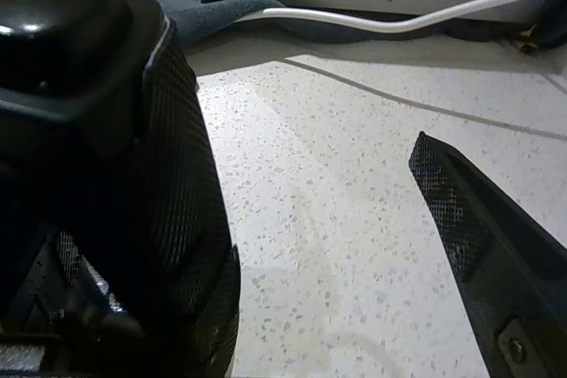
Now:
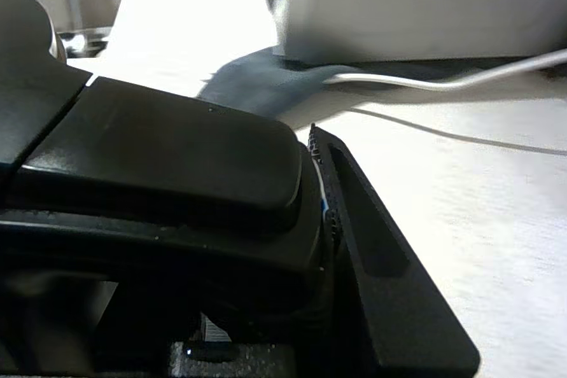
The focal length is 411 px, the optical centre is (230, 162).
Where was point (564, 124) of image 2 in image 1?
[539, 101]
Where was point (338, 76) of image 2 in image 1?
[264, 11]
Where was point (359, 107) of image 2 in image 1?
[291, 58]
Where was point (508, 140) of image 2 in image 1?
[470, 112]
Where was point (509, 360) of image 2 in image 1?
out of view
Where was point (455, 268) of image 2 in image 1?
[374, 259]
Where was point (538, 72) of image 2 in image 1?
[515, 44]
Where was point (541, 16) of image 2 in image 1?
out of view
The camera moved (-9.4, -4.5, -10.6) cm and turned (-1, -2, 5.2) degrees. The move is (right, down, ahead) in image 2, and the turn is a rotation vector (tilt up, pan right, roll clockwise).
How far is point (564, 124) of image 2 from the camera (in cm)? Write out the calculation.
Match in image 1: (539, 101)
Lens distortion: small
Corrected for the turn = (539, 101) rotated by (1, 2, -5.2) degrees = (556, 63)
Shift in y = 63 − 124 = -61 px
Pixels from centre = 63 − 162 = -99 px
Depth = (focal length × move down − pixels from centre × move ahead) ÷ shift = (411 × (-4.5) − (-99) × (-10.6)) ÷ (-61) = (-1849.5 − 1049.4) ÷ (-61) = -2898.9 ÷ (-61) = 47.5 cm
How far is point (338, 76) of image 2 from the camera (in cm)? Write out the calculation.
Match in image 1: (264, 11)
Lens distortion: small
Corrected for the turn = (264, 11) rotated by (1, 2, -5.2) degrees = (264, -1)
Shift in y = -1 − 76 = -77 px
Pixels from centre = -1 − 162 = -163 px
Depth = (focal length × move down − pixels from centre × move ahead) ÷ shift = (411 × (-4.5) − (-163) × (-10.6)) ÷ (-77) = (-1849.5 − 1727.8) ÷ (-77) = -3577.3 ÷ (-77) = 46.5 cm
